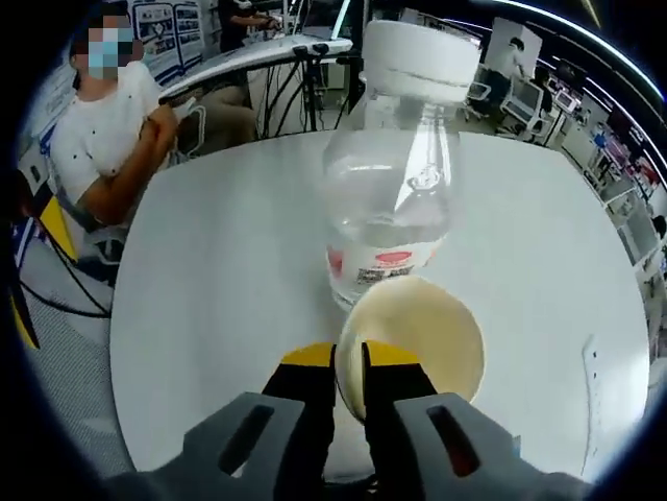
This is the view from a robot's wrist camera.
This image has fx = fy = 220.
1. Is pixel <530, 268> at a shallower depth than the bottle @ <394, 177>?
nope
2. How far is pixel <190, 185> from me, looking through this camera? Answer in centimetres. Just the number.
24.9
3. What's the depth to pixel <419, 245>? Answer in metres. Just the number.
0.079
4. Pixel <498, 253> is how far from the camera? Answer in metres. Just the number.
0.205
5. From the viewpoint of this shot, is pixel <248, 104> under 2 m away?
yep
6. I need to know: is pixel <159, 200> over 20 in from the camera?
nope
